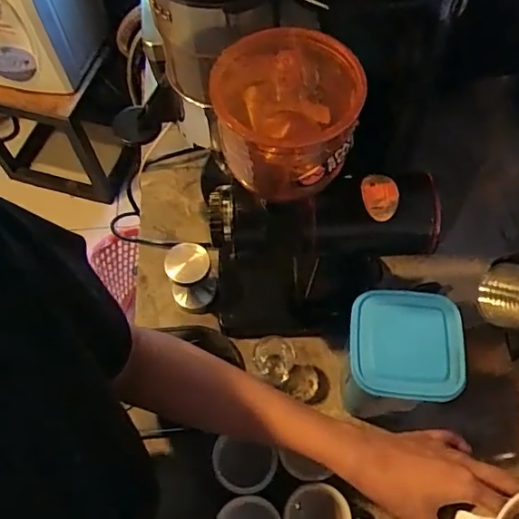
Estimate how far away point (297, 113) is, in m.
0.341
